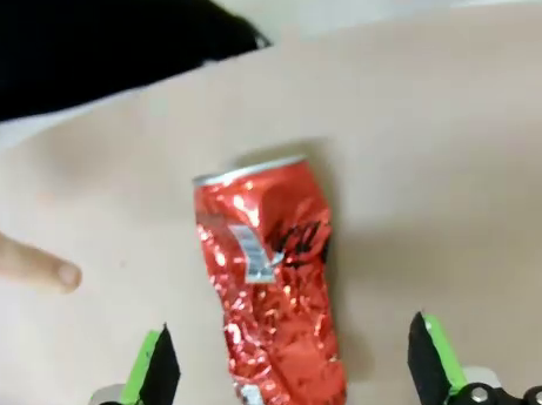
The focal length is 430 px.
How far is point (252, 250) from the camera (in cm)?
17.3
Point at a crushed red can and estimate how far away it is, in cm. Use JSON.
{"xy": [263, 214], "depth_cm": 16.5}
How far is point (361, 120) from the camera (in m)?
0.19
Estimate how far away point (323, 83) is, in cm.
18.8
